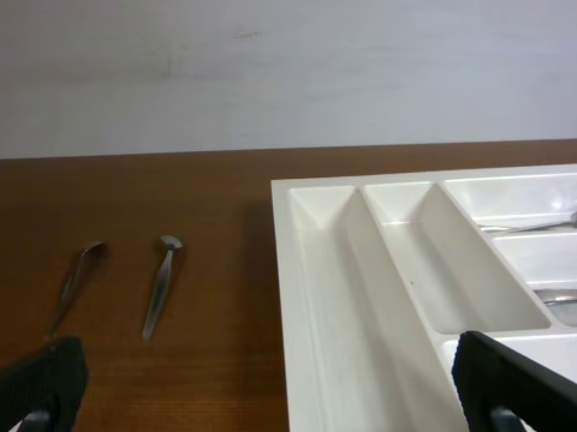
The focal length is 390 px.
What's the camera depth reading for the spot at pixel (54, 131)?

59.3 cm

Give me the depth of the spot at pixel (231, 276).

36.9 cm

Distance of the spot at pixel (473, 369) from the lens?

8.9 cm

